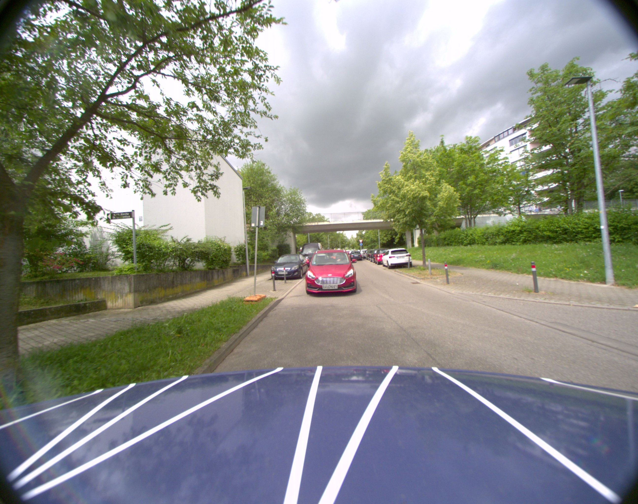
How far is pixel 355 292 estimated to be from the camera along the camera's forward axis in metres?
9.11

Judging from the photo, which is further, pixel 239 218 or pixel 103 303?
pixel 239 218

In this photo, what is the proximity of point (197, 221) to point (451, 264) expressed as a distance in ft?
53.2

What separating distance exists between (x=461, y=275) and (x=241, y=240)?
15713 millimetres

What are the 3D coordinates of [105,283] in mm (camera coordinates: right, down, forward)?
(-6237, 855, 6516)

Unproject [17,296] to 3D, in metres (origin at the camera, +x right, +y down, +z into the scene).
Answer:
(-8.87, 1.22, 6.57)

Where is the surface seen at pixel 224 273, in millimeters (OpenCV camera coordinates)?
(-5301, 1047, 12395)

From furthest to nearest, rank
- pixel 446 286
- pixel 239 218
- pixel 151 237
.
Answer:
pixel 239 218 > pixel 446 286 > pixel 151 237

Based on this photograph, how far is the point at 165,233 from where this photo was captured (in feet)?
35.4

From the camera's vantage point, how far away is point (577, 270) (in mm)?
7877

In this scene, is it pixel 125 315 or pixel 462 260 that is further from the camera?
pixel 462 260

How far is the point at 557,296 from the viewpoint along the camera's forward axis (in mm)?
6356

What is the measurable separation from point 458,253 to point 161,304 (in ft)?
62.4

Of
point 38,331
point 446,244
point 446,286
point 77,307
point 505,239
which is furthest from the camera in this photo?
point 446,244

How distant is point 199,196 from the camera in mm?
4398

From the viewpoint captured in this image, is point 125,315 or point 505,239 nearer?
point 125,315

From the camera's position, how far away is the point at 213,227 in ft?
45.2

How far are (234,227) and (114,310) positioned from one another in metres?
11.3

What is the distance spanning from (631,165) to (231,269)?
2009 cm

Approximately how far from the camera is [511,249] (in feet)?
44.1

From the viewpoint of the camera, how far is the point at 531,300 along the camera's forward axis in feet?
20.2

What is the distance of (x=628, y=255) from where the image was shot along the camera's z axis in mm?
7823

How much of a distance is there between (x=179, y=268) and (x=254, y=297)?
3722 mm
